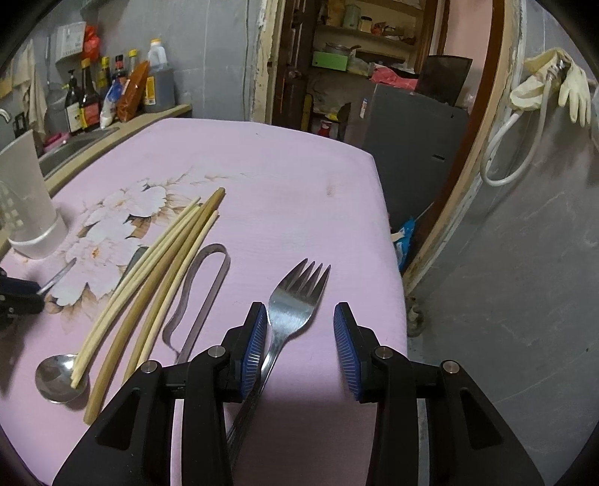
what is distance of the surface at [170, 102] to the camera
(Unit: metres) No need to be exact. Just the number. 0.52
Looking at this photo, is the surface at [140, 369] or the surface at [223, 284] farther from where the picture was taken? surface at [223, 284]
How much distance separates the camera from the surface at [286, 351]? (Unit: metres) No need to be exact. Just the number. 0.12
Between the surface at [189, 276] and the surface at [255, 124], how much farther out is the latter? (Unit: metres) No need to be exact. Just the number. 0.23
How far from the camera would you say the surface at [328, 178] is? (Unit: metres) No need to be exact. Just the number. 0.27
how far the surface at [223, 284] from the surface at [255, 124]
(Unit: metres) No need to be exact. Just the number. 0.35
